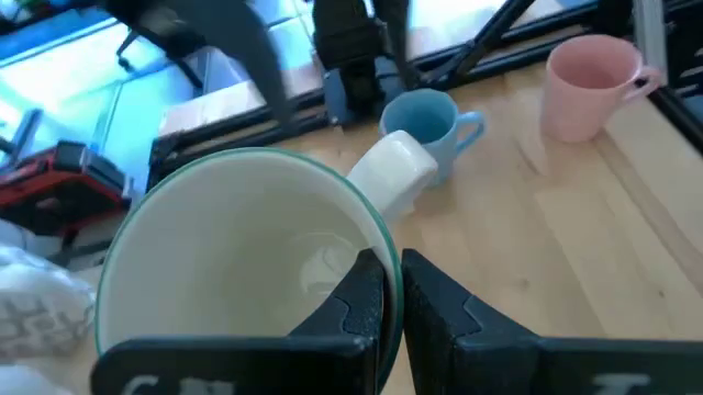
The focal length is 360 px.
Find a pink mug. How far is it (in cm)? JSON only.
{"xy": [597, 67], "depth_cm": 41.6}
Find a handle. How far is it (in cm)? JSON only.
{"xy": [472, 116], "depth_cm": 41.1}
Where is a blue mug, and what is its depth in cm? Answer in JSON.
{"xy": [421, 113], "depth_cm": 44.1}
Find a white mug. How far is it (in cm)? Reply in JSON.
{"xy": [240, 239], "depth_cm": 13.3}
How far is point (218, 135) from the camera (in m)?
0.62
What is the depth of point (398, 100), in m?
0.43
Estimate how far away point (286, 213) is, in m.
0.13
